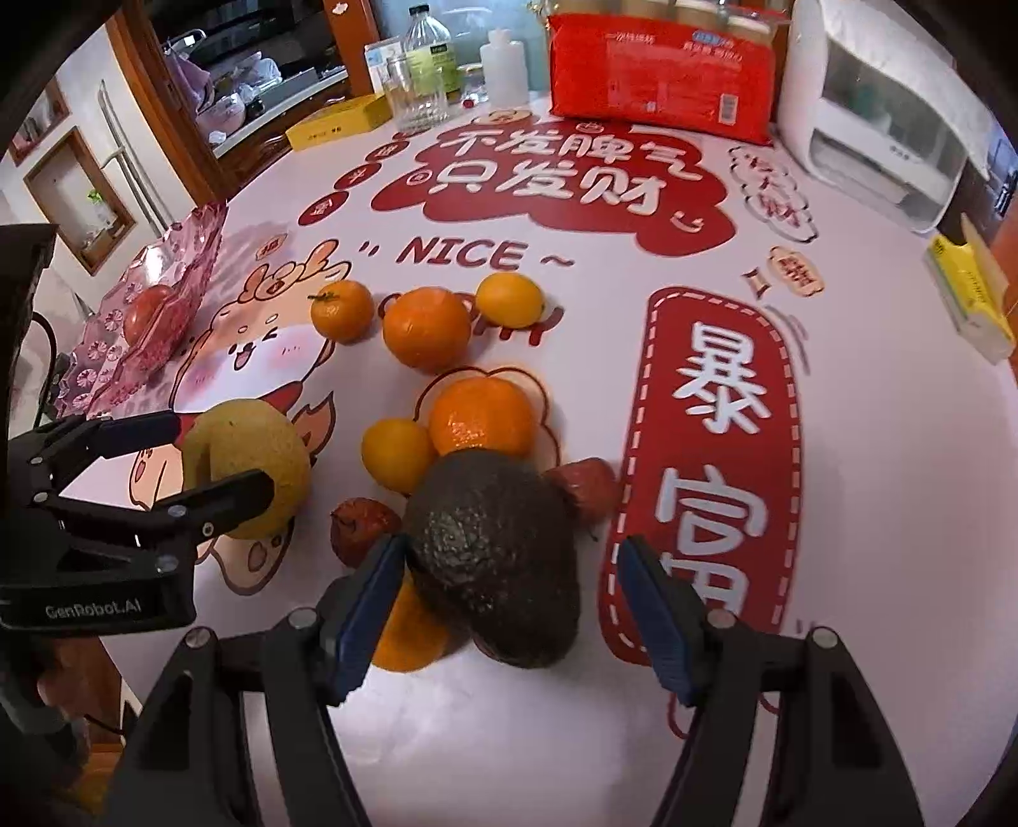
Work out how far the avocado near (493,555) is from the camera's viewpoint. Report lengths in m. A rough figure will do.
It's roughly 0.11 m from the lens.

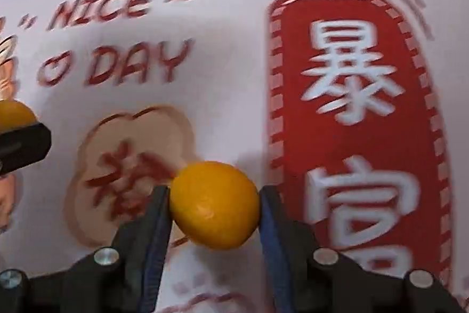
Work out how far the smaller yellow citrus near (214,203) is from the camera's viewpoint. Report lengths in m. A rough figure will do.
It's roughly 0.10 m from the lens.

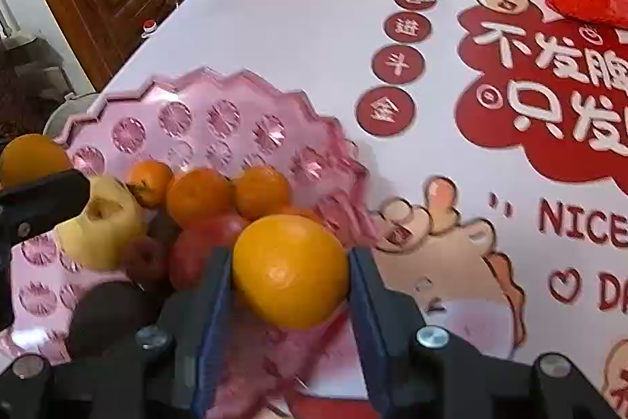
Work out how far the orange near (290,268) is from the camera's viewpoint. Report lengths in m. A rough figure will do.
It's roughly 0.11 m from the lens.

